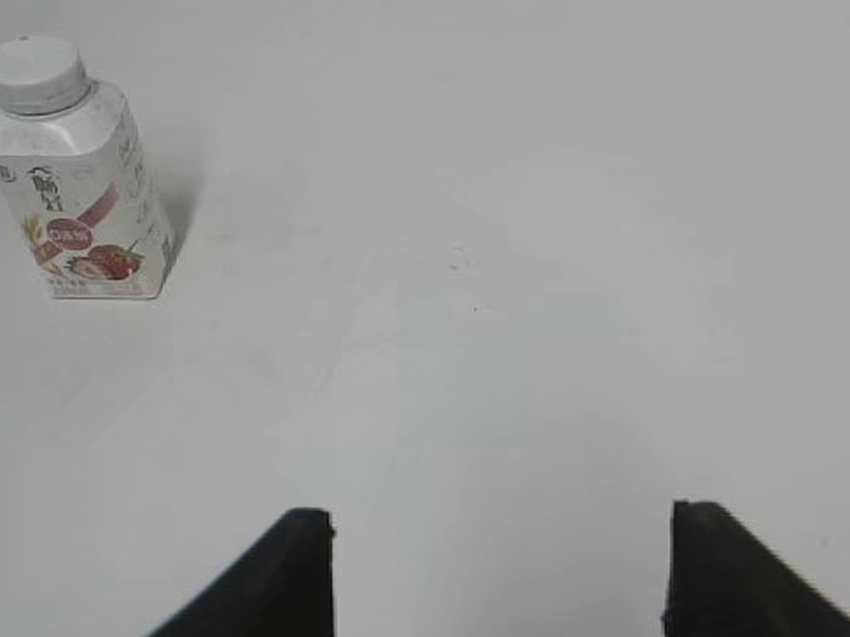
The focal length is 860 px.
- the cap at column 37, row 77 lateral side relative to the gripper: left
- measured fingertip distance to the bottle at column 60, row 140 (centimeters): 34
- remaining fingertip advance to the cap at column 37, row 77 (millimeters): 279
